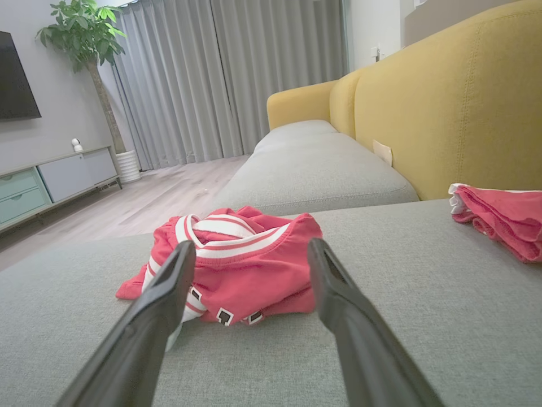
Looking at the spot at pixel (294, 233) and the spot at pixel (486, 146), what sits nearer the lens is the spot at pixel (294, 233).
Looking at the spot at pixel (293, 160) and the spot at pixel (463, 125), what sits nearer the lens is the spot at pixel (463, 125).
Looking at the spot at pixel (517, 359) and the spot at pixel (230, 73), what sits nearer the lens is the spot at pixel (517, 359).
Relative to the camera, the spot at pixel (49, 81) sits at a depth of 2770 mm.
As the crow flies, the spot at pixel (517, 359) to the spot at pixel (293, 160) is 869 mm.
